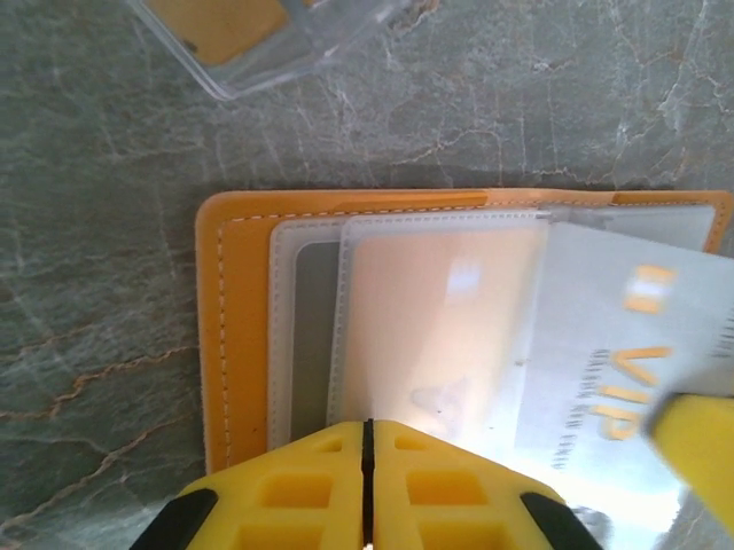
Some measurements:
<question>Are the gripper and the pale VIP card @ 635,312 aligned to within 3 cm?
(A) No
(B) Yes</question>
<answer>A</answer>
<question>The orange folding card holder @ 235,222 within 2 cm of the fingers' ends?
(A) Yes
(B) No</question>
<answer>B</answer>
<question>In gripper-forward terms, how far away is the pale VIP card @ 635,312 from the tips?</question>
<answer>2.5 cm</answer>
